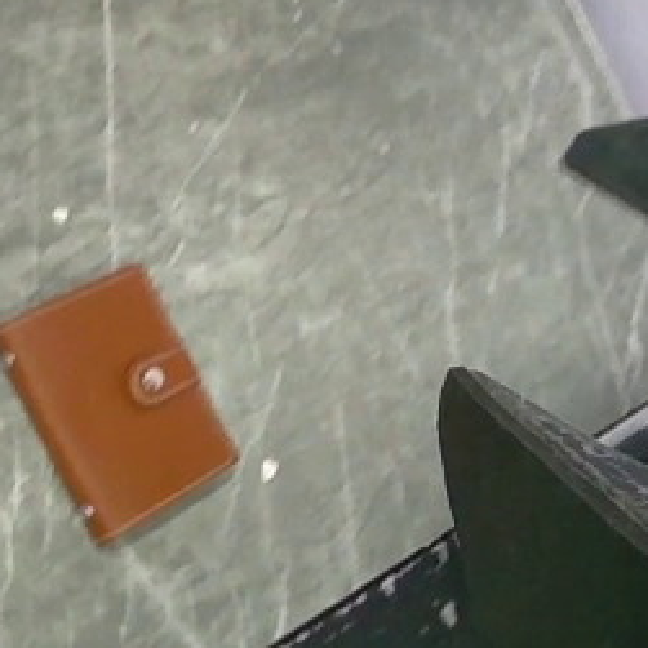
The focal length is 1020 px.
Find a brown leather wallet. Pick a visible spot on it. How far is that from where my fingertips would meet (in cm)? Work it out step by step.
Where the fingertips would meet: at (207, 392), depth ≈ 14.9 cm
Brown leather wallet: at (107, 380), depth ≈ 44.8 cm
Forward = object depth - fingertip depth = 44.8 - 14.9 = 29.9 cm
Right of the fingertips ≈ -4.2 cm
Down from the fingertips ≈ 3.2 cm
Total distance = sqrt(forward^2 + right^2 + down^2) = sqrt(29.9^2 + (-4.2)^2 + 3.2^2) = 30.4 cm
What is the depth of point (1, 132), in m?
0.48
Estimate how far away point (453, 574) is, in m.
0.54
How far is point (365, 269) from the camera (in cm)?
56.9
